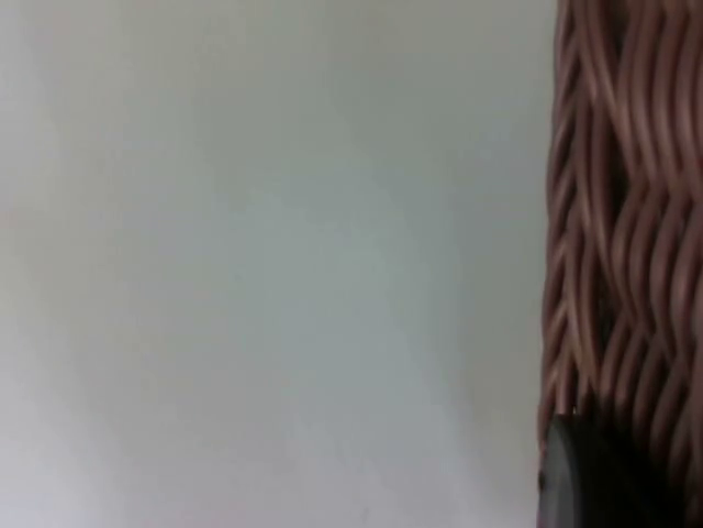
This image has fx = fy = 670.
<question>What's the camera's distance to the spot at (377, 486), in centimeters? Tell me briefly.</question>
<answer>Relative to the camera, the spot at (377, 486) sits at a depth of 23.7 cm.</answer>
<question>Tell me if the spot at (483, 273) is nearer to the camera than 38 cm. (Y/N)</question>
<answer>Y</answer>
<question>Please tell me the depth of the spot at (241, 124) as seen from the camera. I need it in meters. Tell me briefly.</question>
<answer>The depth of the spot at (241, 124) is 0.203 m.</answer>
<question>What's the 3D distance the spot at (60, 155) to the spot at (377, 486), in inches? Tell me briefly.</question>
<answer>From the spot at (60, 155) to the spot at (377, 486) it is 5.8 in.</answer>
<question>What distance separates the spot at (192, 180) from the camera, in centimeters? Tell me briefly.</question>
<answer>Measured from the camera, the spot at (192, 180) is 20.1 cm away.</answer>
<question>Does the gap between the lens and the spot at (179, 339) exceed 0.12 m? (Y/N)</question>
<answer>Y</answer>
